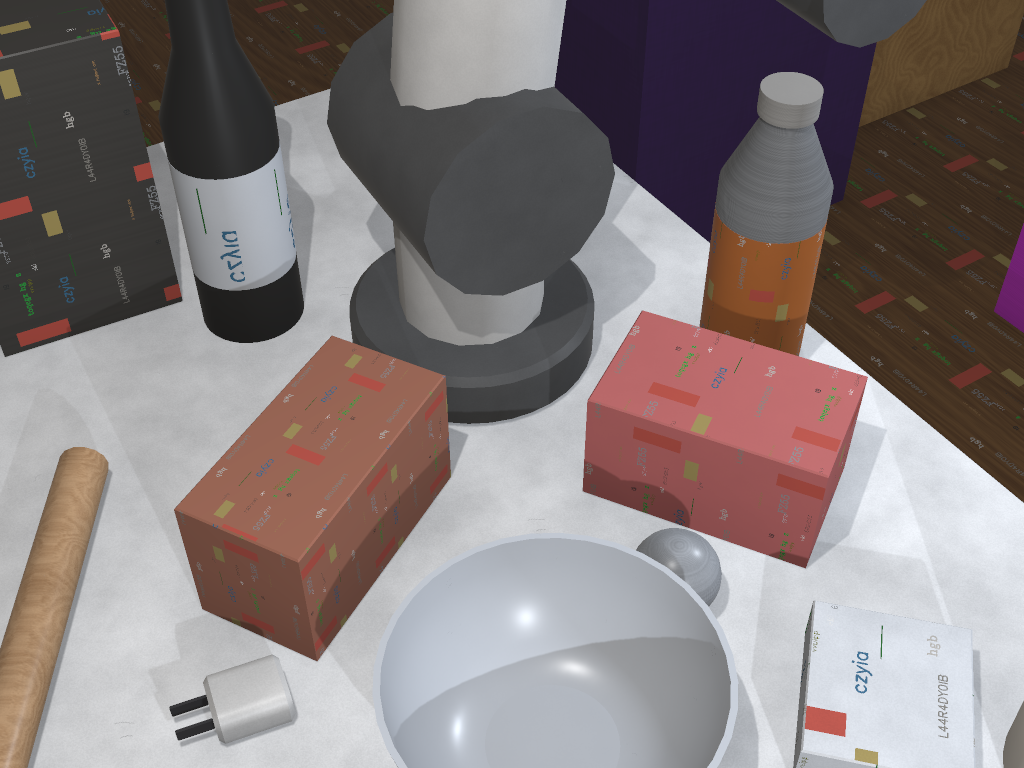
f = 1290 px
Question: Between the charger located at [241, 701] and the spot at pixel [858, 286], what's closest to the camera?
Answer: The charger located at [241, 701].

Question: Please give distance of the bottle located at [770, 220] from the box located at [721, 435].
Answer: 0.114 meters.

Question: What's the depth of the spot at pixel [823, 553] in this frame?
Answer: 0.640 meters.

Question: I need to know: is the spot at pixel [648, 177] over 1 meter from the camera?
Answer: Yes.

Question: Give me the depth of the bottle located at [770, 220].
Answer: 0.638 meters.

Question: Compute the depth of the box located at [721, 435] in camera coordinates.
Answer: 0.604 meters.

